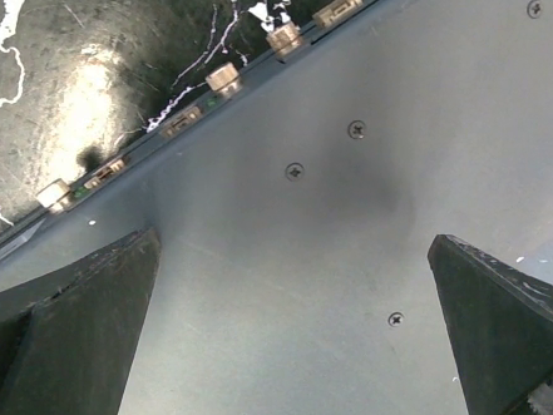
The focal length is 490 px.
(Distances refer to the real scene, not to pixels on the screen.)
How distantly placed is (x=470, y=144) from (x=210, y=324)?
0.348 ft

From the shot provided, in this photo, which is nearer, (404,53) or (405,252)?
(404,53)

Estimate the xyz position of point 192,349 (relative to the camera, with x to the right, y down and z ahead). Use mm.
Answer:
(-28, 48, 170)

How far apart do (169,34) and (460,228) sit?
4.94 inches

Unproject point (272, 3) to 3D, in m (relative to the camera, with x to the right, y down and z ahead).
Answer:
(-0.001, -0.075, 0.177)

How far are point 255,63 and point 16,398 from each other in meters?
0.132

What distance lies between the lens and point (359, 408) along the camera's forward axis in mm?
190

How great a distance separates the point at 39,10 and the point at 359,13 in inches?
4.32

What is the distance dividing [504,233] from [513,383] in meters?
0.089

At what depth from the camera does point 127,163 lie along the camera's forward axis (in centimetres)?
16.0

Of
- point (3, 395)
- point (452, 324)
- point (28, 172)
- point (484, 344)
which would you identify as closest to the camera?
point (3, 395)

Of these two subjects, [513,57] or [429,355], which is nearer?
[513,57]

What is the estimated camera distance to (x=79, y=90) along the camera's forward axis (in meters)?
0.179

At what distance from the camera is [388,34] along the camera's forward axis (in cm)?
14.2

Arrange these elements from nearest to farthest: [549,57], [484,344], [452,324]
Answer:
[484,344] < [452,324] < [549,57]

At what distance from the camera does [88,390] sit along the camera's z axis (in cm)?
10.7

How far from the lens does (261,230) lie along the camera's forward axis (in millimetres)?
159

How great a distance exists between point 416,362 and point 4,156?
0.568 feet

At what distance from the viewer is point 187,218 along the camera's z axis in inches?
6.04

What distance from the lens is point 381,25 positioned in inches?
5.56

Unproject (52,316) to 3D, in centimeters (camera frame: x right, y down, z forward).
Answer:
(-4.0, 1.9, 8.9)

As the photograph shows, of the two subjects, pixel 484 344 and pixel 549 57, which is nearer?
pixel 484 344

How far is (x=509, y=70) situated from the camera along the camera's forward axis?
0.498ft
